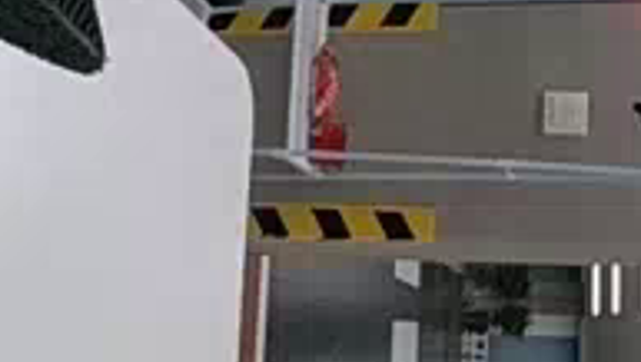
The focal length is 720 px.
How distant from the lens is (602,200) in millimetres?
1922

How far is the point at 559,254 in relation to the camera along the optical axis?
226.1 centimetres

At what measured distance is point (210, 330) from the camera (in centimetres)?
50.4

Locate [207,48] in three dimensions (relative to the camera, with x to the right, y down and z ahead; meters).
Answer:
(-0.075, -0.089, 0.505)

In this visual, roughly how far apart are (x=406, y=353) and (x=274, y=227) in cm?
552.4

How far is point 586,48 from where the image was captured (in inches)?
80.05

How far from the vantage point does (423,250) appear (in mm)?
2341

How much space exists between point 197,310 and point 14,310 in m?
0.178

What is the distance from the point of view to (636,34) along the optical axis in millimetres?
2006

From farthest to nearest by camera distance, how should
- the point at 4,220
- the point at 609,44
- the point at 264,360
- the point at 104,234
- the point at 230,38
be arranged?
1. the point at 264,360
2. the point at 230,38
3. the point at 609,44
4. the point at 104,234
5. the point at 4,220

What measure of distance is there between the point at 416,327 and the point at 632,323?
2.644 m

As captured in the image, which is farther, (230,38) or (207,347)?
(230,38)

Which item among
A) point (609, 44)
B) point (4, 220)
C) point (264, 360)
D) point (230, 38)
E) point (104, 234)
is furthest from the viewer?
point (264, 360)

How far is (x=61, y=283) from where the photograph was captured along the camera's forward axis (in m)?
0.349

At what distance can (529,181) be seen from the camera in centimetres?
193.7

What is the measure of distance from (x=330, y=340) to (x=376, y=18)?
2525 mm

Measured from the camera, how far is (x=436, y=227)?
2.039 meters

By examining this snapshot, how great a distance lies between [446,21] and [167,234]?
184.4 cm

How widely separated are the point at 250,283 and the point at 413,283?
511.2cm

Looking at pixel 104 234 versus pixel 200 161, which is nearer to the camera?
pixel 104 234

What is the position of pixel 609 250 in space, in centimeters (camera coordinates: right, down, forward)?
(89.3, 21.5, 214.2)

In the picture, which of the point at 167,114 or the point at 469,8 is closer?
the point at 167,114

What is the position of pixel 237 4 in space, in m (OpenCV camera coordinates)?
(-0.254, -0.548, 2.342)
